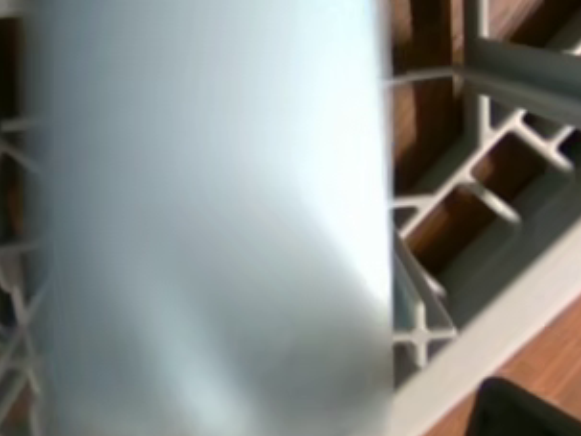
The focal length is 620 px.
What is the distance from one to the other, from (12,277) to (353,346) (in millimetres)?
127

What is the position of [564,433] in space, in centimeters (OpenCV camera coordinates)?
(3.1, 2.5, 8.2)

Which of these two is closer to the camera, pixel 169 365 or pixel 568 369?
pixel 169 365

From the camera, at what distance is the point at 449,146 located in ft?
0.692

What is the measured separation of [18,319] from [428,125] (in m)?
0.150

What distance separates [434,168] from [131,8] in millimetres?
125

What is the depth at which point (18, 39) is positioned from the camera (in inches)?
6.99

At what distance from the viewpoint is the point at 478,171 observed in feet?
0.701

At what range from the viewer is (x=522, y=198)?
0.215 meters

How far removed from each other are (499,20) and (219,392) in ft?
0.471

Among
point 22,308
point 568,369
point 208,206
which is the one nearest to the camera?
point 208,206

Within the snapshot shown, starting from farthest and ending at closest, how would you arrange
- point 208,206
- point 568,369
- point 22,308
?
point 568,369, point 22,308, point 208,206

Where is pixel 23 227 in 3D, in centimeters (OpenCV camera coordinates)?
(-8.8, 0.4, 19.5)

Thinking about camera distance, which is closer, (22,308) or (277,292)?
(277,292)

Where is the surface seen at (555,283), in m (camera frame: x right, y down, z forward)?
(0.079, 0.019, 0.210)

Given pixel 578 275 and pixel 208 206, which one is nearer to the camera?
pixel 208 206

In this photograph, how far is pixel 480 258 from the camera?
0.216 m

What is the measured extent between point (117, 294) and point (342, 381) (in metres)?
0.046

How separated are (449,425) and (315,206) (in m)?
0.159

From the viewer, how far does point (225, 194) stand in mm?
115

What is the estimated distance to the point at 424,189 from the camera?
0.211 metres

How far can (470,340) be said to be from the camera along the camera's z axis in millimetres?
213

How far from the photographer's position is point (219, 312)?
116 mm
